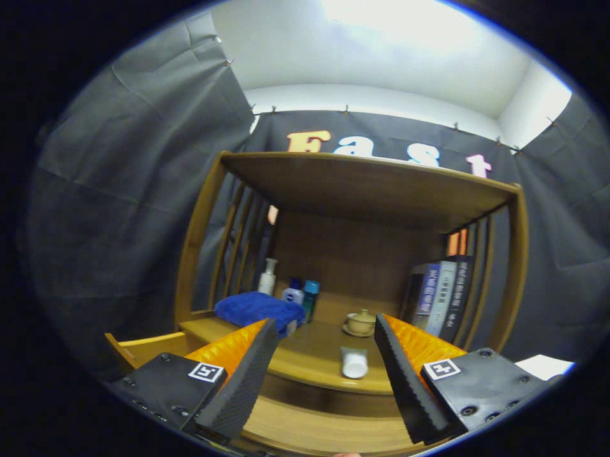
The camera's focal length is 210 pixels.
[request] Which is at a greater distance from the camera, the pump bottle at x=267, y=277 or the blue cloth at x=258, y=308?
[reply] From the camera's viewpoint, the farther of the pump bottle at x=267, y=277 and the blue cloth at x=258, y=308 is the pump bottle.
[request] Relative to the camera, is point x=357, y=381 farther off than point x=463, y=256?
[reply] No
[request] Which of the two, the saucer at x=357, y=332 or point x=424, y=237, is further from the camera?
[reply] Seen from the camera, of the saucer at x=357, y=332 and point x=424, y=237 the further one is point x=424, y=237.
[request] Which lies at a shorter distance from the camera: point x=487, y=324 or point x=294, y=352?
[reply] Between point x=487, y=324 and point x=294, y=352, the one more in the foreground is point x=294, y=352.
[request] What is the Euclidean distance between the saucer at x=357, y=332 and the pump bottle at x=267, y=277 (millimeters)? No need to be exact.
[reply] Taking depth into account, the saucer at x=357, y=332 and the pump bottle at x=267, y=277 are 312 mm apart.
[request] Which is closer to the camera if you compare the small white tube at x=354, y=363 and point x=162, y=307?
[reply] When the small white tube at x=354, y=363 and point x=162, y=307 are compared by distance to the camera, the closer is the small white tube at x=354, y=363.
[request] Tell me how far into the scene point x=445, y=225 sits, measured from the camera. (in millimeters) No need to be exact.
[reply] Looking through the camera, point x=445, y=225 is about 470 mm away.
